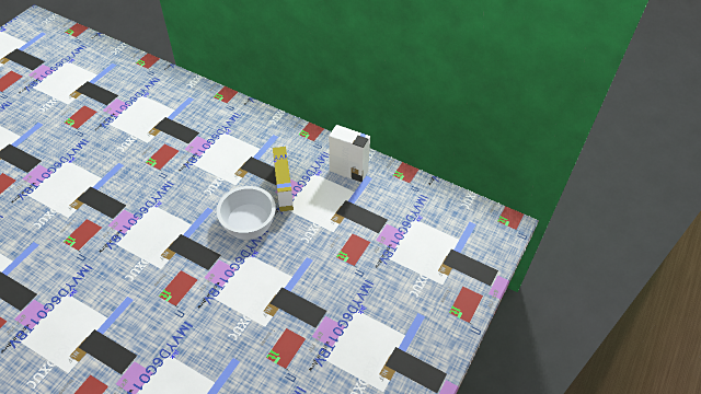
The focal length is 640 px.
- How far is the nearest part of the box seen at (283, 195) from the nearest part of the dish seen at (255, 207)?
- ~0.006m
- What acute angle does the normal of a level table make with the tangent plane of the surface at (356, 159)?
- ~0°
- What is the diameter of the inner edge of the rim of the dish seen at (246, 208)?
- ~0.069m
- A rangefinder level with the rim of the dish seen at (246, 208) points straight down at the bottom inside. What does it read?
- ~0.025m
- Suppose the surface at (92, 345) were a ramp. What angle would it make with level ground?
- ~0°
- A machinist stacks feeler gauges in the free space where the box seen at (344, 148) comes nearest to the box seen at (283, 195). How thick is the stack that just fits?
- ~0.059m
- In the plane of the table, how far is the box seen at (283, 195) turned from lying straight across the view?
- ~81°
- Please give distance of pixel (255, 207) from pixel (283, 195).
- ~0.053m
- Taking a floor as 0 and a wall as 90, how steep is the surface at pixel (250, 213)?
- ~0°
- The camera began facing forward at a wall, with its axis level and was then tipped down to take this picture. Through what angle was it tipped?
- ~52°
